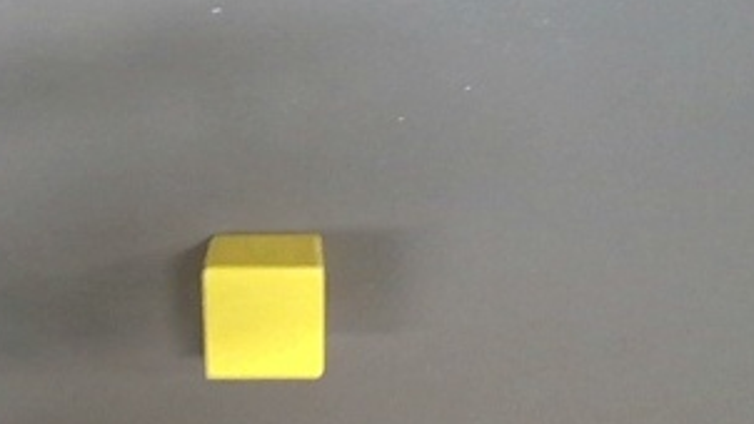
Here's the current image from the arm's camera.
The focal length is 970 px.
### I'd like the distance from the camera to the yellow block. [m]
0.404 meters

### Check whether the width of the yellow block is under 0.02 meters.
No

